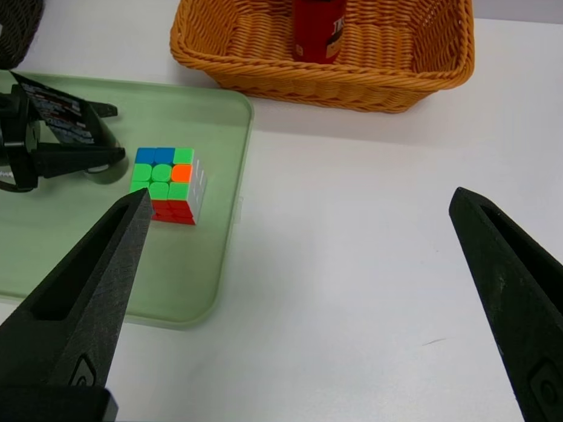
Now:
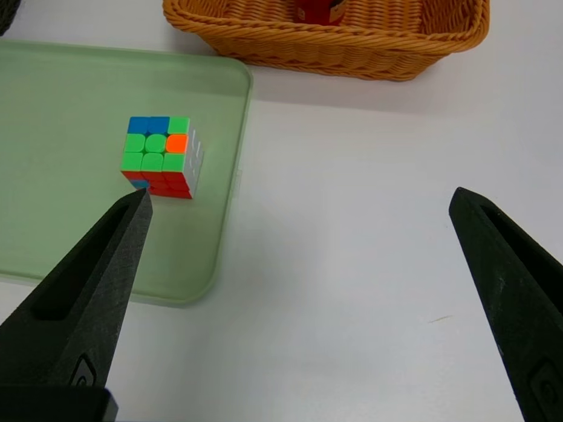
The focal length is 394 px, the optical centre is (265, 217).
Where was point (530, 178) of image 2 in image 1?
[517, 205]
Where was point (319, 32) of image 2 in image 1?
[316, 70]
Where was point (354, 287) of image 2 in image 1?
[350, 311]
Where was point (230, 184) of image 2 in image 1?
[232, 211]
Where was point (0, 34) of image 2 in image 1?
[14, 66]
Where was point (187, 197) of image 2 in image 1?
[191, 223]
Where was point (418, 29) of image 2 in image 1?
[410, 65]
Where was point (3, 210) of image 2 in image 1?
[13, 234]
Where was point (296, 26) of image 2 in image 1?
[295, 65]
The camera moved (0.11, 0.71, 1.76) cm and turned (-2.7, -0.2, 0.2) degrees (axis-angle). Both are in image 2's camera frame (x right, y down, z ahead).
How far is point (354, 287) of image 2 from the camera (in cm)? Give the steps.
In image 1: (350, 311)
Lens distortion: small
Corrected for the turn = (350, 311) rotated by (2.7, 0.2, -0.2) degrees = (351, 291)
Disparity in y = 291 − 287 = 4 px, too small to triangulate
Depth ≈ 35.0 cm
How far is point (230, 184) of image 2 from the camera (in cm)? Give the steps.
In image 1: (232, 211)
Lens distortion: small
Corrected for the turn = (232, 211) rotated by (2.7, 0.2, -0.2) degrees = (233, 193)
Disparity in y = 193 − 184 = 9 px, too small to triangulate
Depth ≈ 38.8 cm
